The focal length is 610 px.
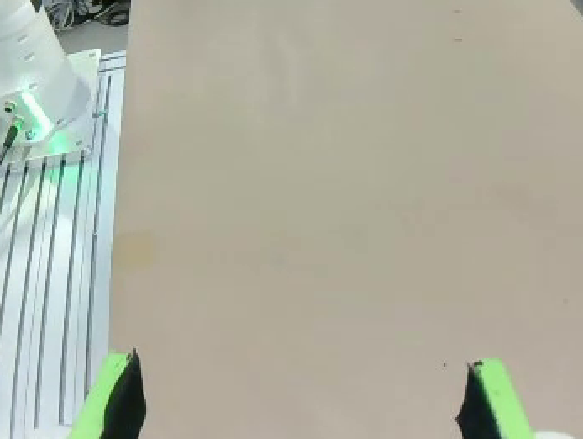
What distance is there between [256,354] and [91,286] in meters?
0.304

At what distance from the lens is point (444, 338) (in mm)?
479

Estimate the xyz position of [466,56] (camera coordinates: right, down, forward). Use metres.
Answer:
(0.208, -0.190, 0.677)

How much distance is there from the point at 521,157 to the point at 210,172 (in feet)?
1.041

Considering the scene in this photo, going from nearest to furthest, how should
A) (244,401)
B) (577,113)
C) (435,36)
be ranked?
1. (244,401)
2. (577,113)
3. (435,36)

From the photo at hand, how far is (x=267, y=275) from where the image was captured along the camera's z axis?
0.531 m

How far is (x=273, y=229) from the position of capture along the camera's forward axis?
559mm

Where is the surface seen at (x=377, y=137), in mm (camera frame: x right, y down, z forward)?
(89, -84, 614)

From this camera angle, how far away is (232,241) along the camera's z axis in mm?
557

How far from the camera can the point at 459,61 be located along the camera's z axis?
0.673 metres

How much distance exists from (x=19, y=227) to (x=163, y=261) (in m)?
0.334

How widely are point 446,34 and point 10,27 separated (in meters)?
0.565

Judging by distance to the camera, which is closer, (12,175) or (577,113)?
(577,113)

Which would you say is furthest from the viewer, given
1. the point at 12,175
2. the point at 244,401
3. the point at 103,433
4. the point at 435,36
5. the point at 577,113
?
the point at 12,175

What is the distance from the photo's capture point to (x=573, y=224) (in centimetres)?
52.8

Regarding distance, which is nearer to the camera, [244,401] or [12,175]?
[244,401]

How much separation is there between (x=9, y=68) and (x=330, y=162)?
0.492 meters

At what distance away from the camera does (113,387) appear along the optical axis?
0.121 m

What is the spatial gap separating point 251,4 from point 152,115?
0.231 metres

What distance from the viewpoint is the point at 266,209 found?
0.574m

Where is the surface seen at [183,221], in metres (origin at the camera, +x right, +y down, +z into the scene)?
(-0.103, 0.002, 0.574)

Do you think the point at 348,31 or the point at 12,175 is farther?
the point at 12,175

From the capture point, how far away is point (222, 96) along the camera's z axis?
673 millimetres
